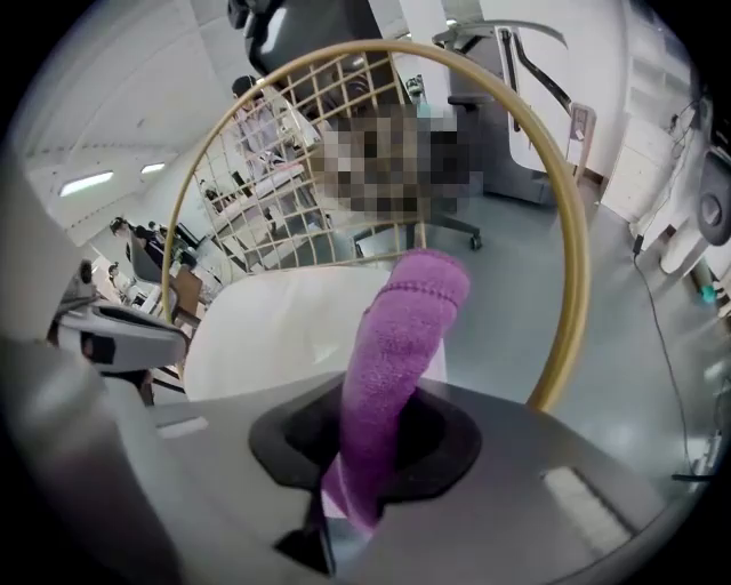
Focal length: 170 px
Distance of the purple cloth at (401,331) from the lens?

68 mm.

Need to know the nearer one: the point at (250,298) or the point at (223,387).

The point at (223,387).

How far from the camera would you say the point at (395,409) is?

66 mm.

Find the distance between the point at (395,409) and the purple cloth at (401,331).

35 mm.

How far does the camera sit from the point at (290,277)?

283 mm.

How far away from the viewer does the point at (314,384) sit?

81 mm.

